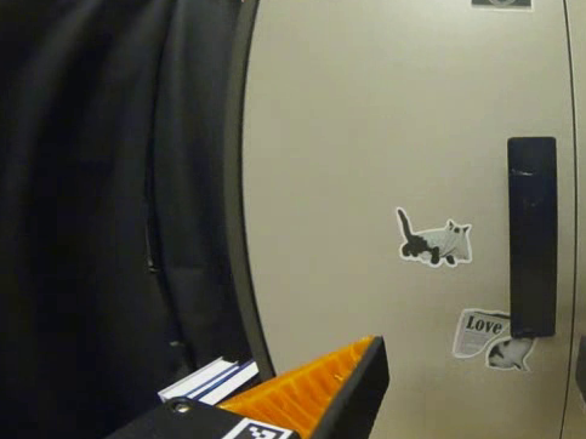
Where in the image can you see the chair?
no chair in this image
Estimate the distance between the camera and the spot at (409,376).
24.1cm
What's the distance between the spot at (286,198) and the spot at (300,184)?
1.4cm
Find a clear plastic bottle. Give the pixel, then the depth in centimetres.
no clear plastic bottle in this image
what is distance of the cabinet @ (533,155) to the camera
17.9cm
